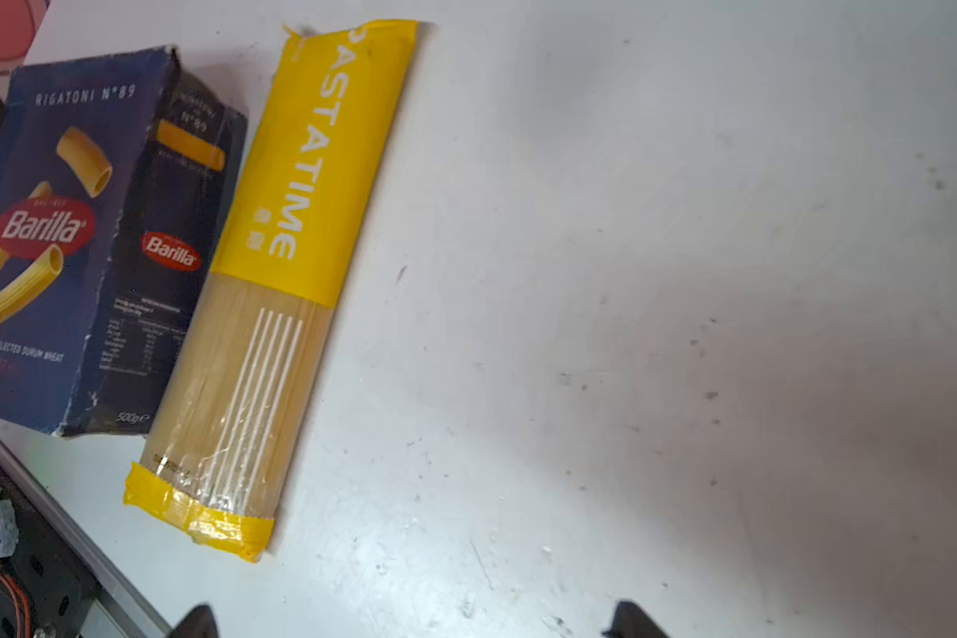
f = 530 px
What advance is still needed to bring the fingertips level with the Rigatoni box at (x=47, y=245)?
It's 21.7 centimetres.
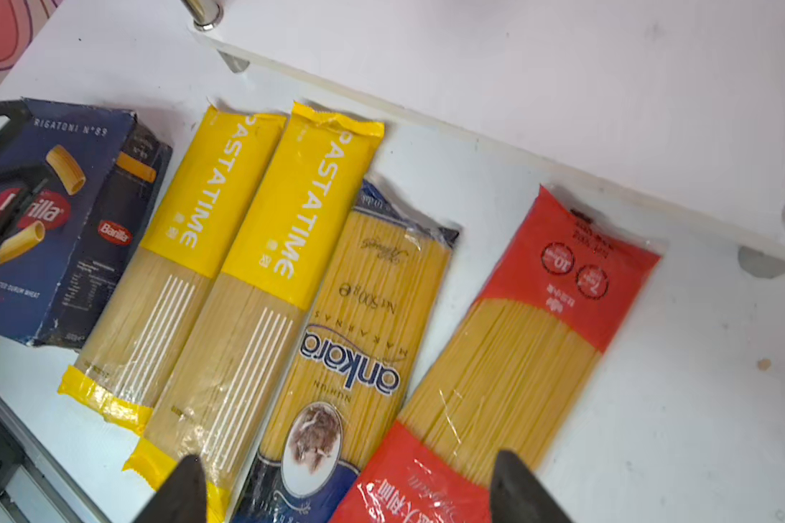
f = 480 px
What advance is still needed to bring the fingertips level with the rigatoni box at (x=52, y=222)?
It's 30.0 centimetres.
